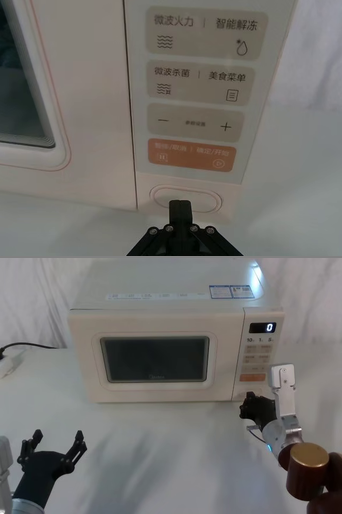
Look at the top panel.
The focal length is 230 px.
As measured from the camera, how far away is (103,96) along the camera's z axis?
0.464ft

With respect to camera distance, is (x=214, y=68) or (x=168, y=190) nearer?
(x=214, y=68)

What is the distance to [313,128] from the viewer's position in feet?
1.168

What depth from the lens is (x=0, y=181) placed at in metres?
0.210

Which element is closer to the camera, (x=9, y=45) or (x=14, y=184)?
(x=9, y=45)

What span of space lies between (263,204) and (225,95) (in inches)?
6.15

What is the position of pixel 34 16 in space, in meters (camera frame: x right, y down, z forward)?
(-0.072, -0.060, 0.120)

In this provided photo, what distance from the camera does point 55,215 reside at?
21.2 centimetres

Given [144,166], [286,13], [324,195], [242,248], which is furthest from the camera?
[324,195]

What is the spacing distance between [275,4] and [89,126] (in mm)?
128

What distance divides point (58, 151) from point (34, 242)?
85mm

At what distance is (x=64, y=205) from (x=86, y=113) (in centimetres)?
12.1

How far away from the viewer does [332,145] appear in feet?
1.064

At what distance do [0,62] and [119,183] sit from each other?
118 millimetres

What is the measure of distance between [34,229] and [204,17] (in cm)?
21.8

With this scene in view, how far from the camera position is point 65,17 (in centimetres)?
11.8

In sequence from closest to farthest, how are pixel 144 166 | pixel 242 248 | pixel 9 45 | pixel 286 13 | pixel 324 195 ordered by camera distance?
pixel 286 13 → pixel 9 45 → pixel 144 166 → pixel 242 248 → pixel 324 195

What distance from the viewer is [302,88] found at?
0.466 meters

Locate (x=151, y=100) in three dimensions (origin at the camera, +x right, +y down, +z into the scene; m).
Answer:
(-0.012, -0.017, 0.138)

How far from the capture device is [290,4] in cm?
10.3

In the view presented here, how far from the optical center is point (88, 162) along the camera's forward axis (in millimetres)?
178

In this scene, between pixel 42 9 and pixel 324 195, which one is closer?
pixel 42 9

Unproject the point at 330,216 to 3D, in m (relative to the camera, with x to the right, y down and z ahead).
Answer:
(0.158, 0.088, 0.227)
